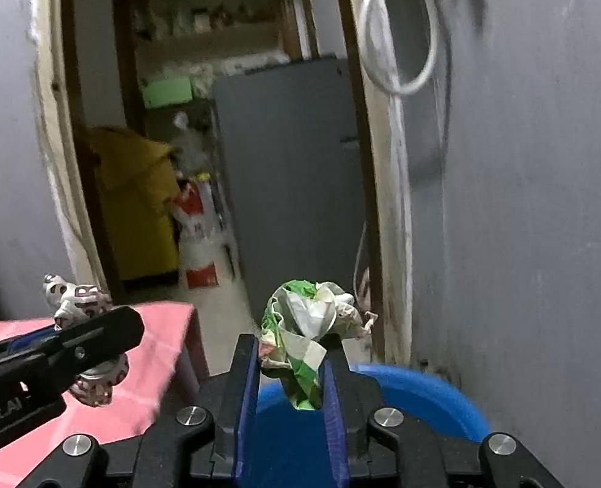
Distance of the crumpled green wrapper @ (308, 329) from the lens?

Approximately 0.118 m.

How far apart, point to point, are the blue bin @ (432, 410) and the crumpled green wrapper @ (308, 329)?

Best guess: 0.287 m.

hey which is further back, point (359, 478) or the blue bin @ (432, 410)

The blue bin @ (432, 410) is farther.

please estimate depth for point (582, 424)

It's about 0.425 m away.

